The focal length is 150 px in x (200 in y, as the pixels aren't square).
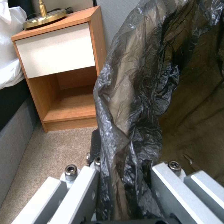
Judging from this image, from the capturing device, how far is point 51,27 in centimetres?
59.2

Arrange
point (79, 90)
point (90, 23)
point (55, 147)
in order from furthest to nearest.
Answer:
point (79, 90) → point (55, 147) → point (90, 23)

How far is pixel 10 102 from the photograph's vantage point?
0.657 meters

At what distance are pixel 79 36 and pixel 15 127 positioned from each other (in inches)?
17.24

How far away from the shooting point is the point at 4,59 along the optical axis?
61.2cm

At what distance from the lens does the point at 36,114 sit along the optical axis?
0.878m

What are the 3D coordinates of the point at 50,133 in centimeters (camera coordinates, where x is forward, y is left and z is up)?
(82.2, 34.1, -8.9)

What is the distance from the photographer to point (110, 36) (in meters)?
0.884

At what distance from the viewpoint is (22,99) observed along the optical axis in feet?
2.409

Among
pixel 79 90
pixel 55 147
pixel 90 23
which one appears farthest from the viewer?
pixel 79 90

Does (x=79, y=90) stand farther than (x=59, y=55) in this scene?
Yes

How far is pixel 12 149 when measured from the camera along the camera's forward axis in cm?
65.5

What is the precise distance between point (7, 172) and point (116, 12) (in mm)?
789

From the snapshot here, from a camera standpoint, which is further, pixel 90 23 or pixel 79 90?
pixel 79 90

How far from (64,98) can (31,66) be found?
28.4 cm

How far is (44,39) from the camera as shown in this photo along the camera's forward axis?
617 mm

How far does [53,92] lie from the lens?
927 mm

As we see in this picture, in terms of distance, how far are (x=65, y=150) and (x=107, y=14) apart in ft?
1.916

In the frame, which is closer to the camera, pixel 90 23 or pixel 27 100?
pixel 90 23

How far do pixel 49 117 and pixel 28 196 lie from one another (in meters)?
0.329

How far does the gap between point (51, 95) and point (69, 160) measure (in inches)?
14.86

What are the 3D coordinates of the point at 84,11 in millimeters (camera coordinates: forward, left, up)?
(731, 133, 363)

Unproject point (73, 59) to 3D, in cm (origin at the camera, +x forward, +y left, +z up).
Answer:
(64.6, 16.4, 16.9)
